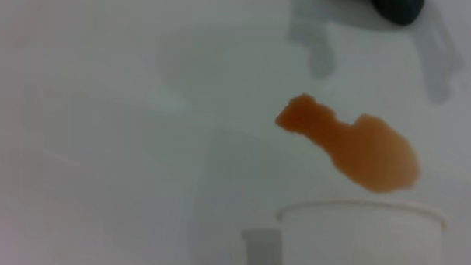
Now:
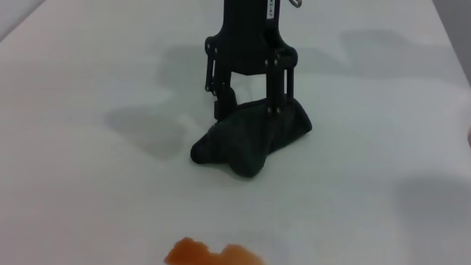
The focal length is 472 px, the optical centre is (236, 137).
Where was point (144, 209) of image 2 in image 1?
[249, 42]
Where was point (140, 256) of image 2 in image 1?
[243, 107]
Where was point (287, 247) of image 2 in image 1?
[448, 133]
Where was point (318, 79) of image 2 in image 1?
out of view
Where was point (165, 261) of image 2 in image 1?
[277, 122]
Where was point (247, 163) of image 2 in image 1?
[405, 1]
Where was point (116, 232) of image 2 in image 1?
[211, 69]
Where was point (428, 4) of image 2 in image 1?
out of view
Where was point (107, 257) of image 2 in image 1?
[200, 101]
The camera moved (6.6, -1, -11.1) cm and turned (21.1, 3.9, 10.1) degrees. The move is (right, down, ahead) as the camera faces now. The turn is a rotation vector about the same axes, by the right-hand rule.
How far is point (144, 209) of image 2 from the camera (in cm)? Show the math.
Match in image 1: (249, 42)
Lens distortion: small
Without the rotation = (249, 42) rotated by (-21.1, -3.9, -10.1) degrees = (215, 219)
Shift in x = 215 - 144 = 71 px
Pixels from centre = 215 - 236 = -21 px
Depth = (focal length * move right - pixels from centre * move ahead) / shift = (472 * 6.6 - (-21) * (-11.1)) / 71 = (3115.2 - 233.1) / 71 = 2882.1 / 71 = 40.6 cm
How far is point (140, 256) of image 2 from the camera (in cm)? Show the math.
Match in image 1: (243, 107)
Lens distortion: small
Without the rotation = (243, 107) rotated by (-21.1, -3.9, -10.1) degrees = (221, 287)
Shift in x = 221 - 140 = 81 px
Pixels from centre = 221 - 236 = -15 px
Depth = (focal length * move right - pixels from centre * move ahead) / shift = (472 * 6.6 - (-15) * (-11.1)) / 81 = (3115.2 - 166.5) / 81 = 2948.7 / 81 = 36.4 cm
